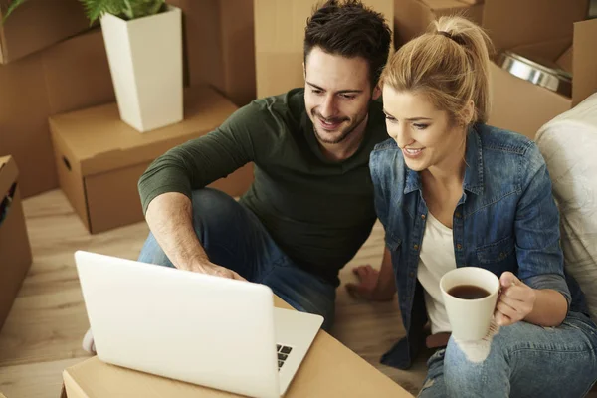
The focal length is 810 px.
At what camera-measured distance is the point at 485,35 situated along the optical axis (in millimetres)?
1486

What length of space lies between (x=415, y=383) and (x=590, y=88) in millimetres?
778

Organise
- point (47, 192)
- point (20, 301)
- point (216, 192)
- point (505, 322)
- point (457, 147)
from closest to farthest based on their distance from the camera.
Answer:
point (505, 322), point (457, 147), point (216, 192), point (20, 301), point (47, 192)

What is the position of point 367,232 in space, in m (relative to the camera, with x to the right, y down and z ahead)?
(0.17, 0.08, 1.96)

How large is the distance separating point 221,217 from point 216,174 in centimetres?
10

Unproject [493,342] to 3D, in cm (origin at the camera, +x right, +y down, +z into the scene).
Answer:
(32, 24, 134)

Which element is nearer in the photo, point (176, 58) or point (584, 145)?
point (584, 145)

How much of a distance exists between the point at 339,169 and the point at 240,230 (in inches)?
10.5

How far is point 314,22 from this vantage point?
1676 millimetres

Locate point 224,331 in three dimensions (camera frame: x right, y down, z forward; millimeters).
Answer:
(-108, 194, 1189)

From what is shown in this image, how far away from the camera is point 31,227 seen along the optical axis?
2.46m

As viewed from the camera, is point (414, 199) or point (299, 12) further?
point (299, 12)

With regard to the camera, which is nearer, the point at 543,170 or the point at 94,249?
the point at 543,170

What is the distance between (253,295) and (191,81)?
5.78ft

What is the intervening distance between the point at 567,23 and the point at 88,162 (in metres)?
1.45

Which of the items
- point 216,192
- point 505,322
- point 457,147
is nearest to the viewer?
point 505,322

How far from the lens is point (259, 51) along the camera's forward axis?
231 cm

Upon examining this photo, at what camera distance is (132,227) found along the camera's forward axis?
247cm

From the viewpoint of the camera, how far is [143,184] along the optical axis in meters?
1.63

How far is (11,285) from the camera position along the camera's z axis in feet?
6.97

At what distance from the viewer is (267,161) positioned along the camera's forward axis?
178cm

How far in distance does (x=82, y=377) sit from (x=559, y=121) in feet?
3.22

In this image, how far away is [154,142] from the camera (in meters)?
2.39
